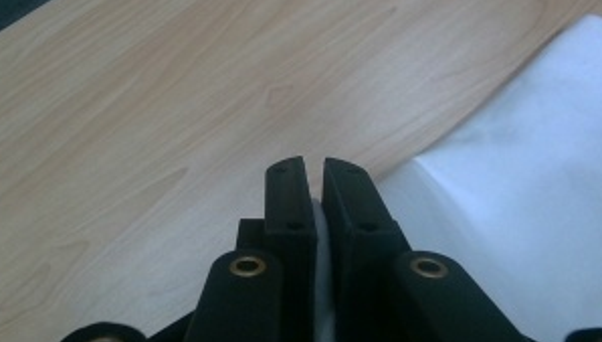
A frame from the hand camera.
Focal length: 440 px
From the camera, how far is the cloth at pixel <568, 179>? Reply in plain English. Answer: About 0.244m.
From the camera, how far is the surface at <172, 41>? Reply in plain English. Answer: It's 0.305m away.
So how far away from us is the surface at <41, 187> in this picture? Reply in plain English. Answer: Maybe 0.267m.
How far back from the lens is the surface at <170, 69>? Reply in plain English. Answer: It's 0.295m away.
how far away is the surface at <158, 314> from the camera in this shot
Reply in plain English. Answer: I'd estimate 0.233m.
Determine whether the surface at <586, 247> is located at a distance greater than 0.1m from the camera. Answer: Yes
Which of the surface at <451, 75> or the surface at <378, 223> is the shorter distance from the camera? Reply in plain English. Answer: The surface at <378, 223> is closest.
